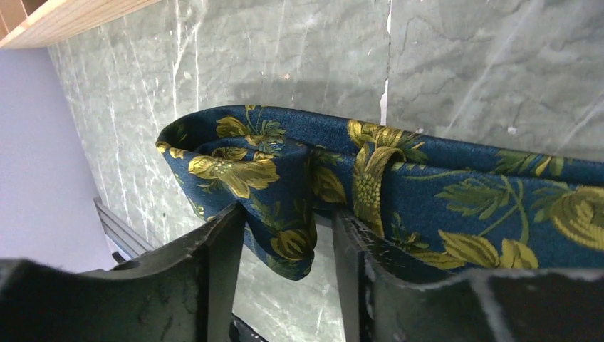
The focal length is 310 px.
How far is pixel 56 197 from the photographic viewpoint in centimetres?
48.7

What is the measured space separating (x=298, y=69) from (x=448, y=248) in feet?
0.319

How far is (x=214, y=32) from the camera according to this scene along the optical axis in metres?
0.173

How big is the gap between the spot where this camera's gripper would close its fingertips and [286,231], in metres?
0.021

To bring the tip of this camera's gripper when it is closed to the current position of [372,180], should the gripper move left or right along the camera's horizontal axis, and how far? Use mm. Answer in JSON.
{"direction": "right", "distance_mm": 32}

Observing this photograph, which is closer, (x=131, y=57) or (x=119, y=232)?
(x=131, y=57)

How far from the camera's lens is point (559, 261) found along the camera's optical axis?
0.281 feet

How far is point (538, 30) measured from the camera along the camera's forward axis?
3.24 inches

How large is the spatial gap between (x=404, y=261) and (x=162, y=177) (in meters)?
0.270

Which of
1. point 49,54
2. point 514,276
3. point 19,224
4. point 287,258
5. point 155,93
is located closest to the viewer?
point 514,276

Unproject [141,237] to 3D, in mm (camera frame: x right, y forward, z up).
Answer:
(-221, 423, -89)

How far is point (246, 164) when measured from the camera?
0.117 meters

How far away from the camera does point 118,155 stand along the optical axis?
0.368 metres

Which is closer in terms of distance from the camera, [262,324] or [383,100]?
[383,100]

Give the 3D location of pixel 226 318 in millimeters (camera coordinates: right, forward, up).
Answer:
(-27, 109, -52)

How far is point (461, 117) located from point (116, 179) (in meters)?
0.431

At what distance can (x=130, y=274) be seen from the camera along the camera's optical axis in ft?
0.206

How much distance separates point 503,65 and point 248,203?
9.9 cm

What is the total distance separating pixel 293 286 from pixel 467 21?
0.575ft

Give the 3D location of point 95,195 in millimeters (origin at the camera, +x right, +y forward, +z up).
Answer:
(-357, 527, -39)

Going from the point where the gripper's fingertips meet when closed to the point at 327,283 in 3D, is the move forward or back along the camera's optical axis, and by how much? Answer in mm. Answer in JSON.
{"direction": "forward", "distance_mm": 31}

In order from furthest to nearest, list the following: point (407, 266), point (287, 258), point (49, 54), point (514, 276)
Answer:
1. point (49, 54)
2. point (287, 258)
3. point (407, 266)
4. point (514, 276)

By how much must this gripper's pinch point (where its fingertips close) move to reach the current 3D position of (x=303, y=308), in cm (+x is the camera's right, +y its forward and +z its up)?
(0.8, 5.7, -7.3)

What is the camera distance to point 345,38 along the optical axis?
0.395 feet

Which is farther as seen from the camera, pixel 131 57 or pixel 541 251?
pixel 131 57

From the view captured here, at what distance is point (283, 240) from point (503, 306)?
104 millimetres

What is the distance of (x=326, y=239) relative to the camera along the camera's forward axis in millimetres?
168
